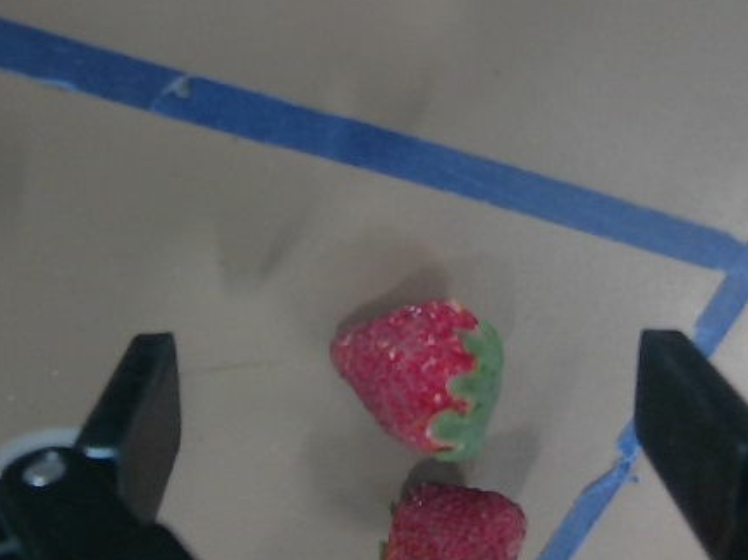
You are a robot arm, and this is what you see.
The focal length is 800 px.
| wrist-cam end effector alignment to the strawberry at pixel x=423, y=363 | 0.4 cm to the right, 0.1 cm down. |
